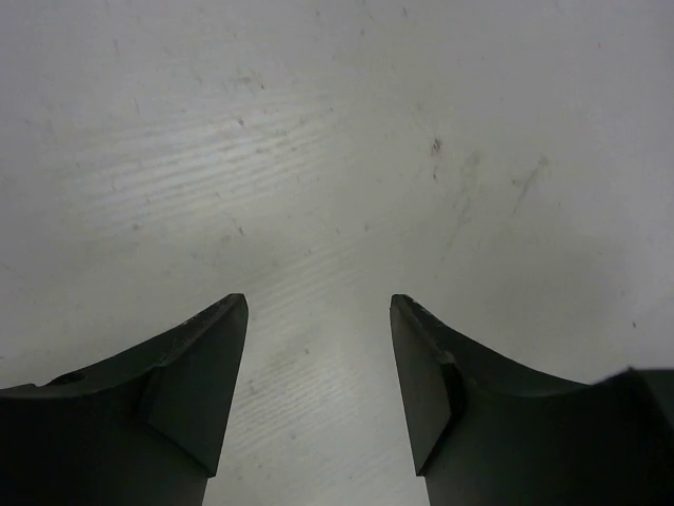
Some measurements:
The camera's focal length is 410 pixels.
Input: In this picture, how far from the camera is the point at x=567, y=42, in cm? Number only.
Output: 30.6
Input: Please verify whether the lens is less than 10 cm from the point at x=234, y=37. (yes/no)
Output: No.
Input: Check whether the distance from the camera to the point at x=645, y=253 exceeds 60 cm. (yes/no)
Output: No.
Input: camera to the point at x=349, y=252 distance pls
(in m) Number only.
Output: 0.215
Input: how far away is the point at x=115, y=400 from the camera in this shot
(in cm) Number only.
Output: 6.3
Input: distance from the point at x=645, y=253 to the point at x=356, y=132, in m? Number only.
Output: 0.294
